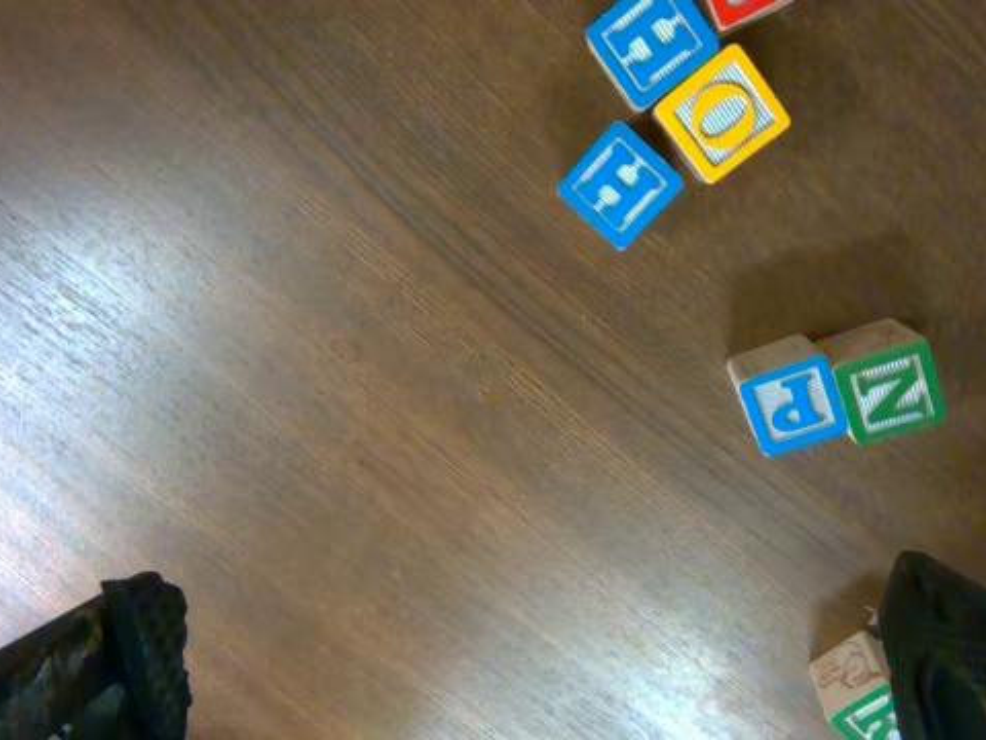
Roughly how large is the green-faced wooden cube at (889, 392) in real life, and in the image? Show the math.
Actual span ≈ 3.9 cm
Edge pixels: (867, 325), (902, 432)
Apparent span = √((902 − 867)² + (432 − 325)²) = 113 px
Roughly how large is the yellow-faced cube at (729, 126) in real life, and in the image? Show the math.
Actual span ≈ 3.0 cm
Edge pixels: (692, 74), (750, 155)
Apparent span = √((750 − 692)² + (155 − 74)²) = 100 px
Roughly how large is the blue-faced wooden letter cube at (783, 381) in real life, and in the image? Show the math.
Actual span ≈ 3.8 cm
Edge pixels: (770, 344), (807, 444)
Apparent span = √((807 − 770)² + (444 − 344)²) = 107 px
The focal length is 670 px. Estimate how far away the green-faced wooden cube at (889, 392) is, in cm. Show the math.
Depth = focal length × actual span ÷ apparent span = 670 × 3.9 ÷ 113 = 23.1 cm
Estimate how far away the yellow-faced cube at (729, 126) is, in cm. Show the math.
Depth = focal length × actual span ÷ apparent span = 670 × 3.0 ÷ 100 = 20.1 cm
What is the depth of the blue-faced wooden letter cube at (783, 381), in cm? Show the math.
Depth = focal length × actual span ÷ apparent span = 670 × 3.8 ÷ 107 = 23.8 cm
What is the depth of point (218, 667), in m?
0.35
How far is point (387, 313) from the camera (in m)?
0.27
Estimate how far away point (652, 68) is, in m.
0.20
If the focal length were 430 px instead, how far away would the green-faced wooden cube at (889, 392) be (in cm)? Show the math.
Depth = focal length × actual span ÷ apparent span = 430 × 3.9 ÷ 113 = 14.8 cm
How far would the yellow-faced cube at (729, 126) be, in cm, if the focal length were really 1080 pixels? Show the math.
Depth = focal length × actual span ÷ apparent span = 1080 × 3.0 ÷ 100 = 32.4 cm
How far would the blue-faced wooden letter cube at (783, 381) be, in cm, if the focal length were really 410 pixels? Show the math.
Depth = focal length × actual span ÷ apparent span = 410 × 3.8 ÷ 107 = 14.6 cm
